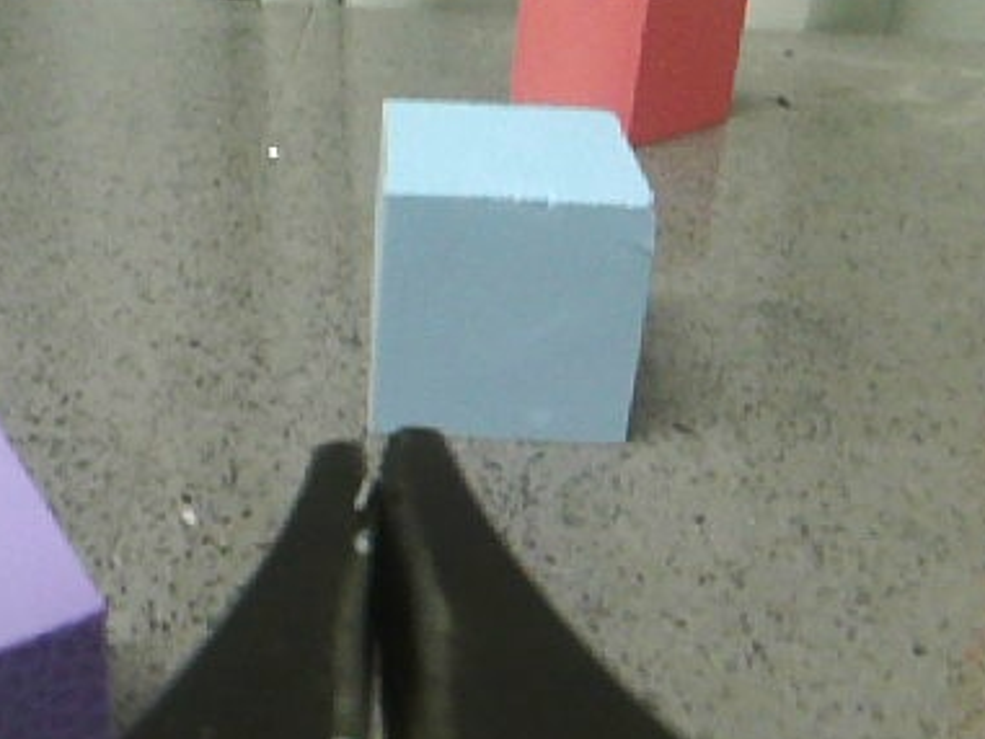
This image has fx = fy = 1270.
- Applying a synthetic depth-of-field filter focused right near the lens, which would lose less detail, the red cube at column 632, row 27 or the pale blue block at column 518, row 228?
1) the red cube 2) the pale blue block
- 2
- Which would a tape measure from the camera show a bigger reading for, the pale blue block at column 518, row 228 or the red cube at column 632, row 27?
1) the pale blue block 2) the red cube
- 2
